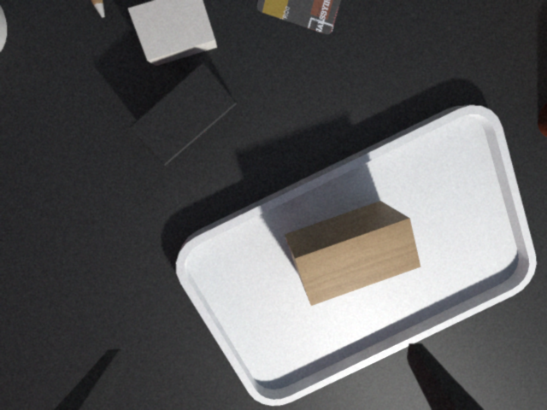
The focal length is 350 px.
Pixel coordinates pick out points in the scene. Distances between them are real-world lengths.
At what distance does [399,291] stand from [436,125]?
0.460ft

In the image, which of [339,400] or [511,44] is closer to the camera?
[511,44]

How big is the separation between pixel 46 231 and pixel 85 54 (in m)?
0.129

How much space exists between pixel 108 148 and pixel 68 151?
2.7 cm

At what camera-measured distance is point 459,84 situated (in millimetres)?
262

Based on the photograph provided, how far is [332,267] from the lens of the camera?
0.765ft

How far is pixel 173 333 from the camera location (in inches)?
11.37

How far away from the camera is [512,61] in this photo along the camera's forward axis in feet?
0.862

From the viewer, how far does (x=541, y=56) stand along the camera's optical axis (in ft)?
0.867

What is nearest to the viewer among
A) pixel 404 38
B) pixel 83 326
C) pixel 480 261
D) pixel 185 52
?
pixel 185 52

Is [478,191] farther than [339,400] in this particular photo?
No

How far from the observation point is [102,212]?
10.11 inches

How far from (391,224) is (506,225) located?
5.33 inches

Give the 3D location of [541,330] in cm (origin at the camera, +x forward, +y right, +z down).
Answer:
(33.2, 25.5, 11.9)

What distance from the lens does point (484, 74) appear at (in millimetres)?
263

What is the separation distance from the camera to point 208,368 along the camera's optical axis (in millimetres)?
301

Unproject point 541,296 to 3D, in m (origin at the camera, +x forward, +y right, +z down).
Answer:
(0.322, 0.248, 0.085)

